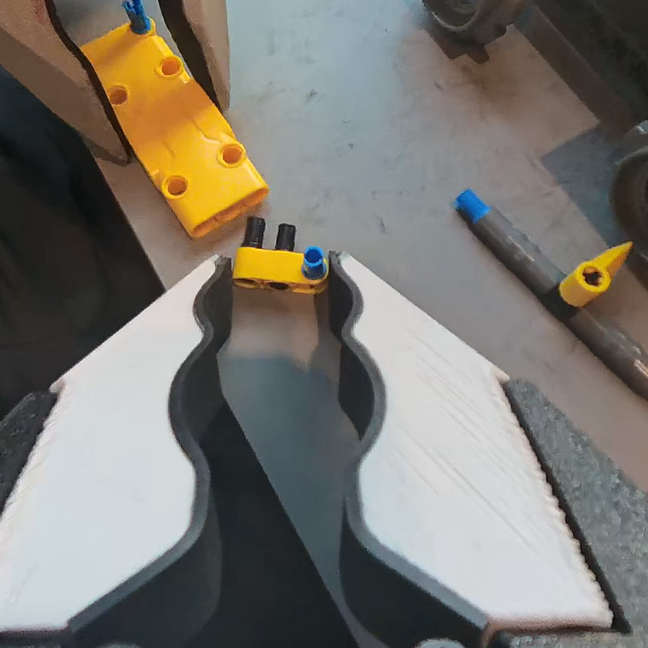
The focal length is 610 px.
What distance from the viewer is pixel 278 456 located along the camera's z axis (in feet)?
0.463

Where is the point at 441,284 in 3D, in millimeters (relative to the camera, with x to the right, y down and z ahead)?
(28, -10, 154)

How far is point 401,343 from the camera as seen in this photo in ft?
0.350

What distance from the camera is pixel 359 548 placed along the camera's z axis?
0.073 meters

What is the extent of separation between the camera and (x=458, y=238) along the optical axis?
0.158m

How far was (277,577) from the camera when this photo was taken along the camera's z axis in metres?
0.139

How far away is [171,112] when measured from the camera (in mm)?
158

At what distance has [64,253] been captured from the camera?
276 millimetres

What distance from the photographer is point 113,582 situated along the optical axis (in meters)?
0.065

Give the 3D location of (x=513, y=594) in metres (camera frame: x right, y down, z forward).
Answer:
(0.020, 0.029, 0.068)

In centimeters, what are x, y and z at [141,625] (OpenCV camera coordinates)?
(-2.0, 3.3, 6.6)

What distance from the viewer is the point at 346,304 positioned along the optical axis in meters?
0.125
